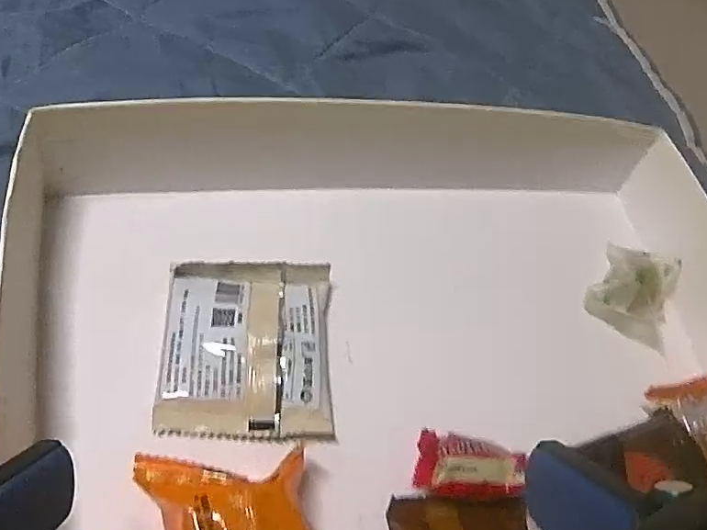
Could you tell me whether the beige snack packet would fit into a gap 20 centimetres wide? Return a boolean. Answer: true
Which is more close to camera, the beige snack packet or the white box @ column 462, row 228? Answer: the beige snack packet
